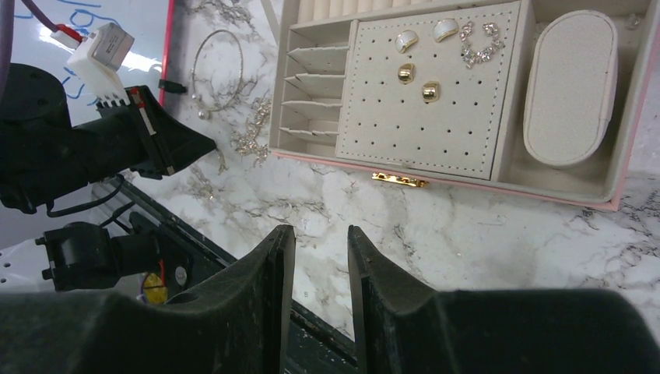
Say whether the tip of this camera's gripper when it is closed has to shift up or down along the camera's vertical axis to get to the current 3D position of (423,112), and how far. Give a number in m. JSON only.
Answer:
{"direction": "up", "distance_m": 0.066}

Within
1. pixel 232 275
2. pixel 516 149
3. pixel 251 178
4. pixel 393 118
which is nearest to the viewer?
pixel 232 275

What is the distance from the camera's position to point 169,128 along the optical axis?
389 mm

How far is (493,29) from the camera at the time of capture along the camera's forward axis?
18.2 cm

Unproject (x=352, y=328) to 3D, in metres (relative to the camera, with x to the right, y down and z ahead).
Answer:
(0.020, 0.139, 0.335)

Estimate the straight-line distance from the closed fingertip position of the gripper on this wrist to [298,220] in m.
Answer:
0.23

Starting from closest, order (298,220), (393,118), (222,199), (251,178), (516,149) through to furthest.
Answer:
(516,149) → (393,118) → (298,220) → (251,178) → (222,199)

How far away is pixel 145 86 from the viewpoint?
0.35 metres

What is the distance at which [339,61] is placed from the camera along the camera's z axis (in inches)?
10.17

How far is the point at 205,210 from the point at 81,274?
0.17 metres

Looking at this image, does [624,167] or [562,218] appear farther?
[562,218]

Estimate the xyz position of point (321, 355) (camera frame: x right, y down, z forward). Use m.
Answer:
(-0.012, 0.177, 0.358)

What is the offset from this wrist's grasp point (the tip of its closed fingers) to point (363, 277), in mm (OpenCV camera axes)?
(13, 4, -62)

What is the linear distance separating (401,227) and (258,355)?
235 mm

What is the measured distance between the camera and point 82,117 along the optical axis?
1.551 feet

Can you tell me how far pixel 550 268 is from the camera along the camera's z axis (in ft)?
0.77

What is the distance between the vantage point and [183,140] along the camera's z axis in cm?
40.7

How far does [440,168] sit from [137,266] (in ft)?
1.62

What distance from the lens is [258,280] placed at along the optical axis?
0.282ft

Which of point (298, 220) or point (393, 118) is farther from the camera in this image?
point (298, 220)

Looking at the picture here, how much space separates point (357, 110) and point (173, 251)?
16.39 inches

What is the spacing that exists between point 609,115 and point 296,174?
27.7 centimetres

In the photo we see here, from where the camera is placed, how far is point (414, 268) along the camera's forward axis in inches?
11.60

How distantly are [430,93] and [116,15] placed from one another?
1.551ft

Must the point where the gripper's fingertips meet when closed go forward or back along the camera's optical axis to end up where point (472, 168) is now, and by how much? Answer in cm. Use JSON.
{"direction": "forward", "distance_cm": 4.0}

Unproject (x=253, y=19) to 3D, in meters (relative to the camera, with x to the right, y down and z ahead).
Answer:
(-0.096, -0.205, 0.408)
